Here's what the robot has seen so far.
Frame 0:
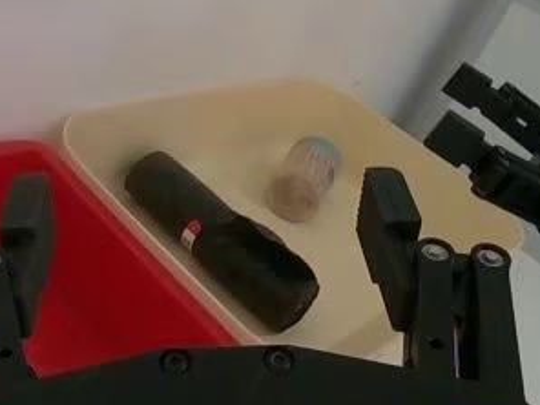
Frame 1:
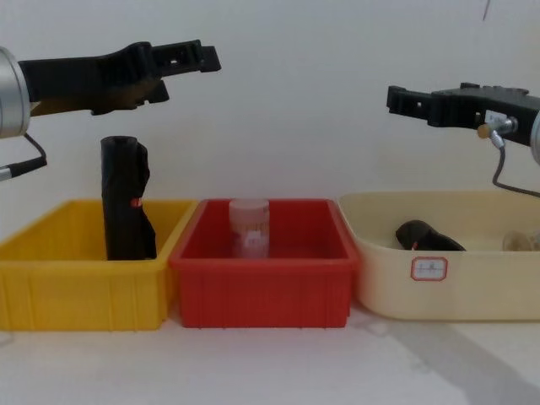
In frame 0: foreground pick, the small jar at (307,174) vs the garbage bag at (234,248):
the garbage bag
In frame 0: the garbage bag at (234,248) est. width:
5 cm
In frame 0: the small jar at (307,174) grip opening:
5 cm
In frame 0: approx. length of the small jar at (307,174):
9 cm
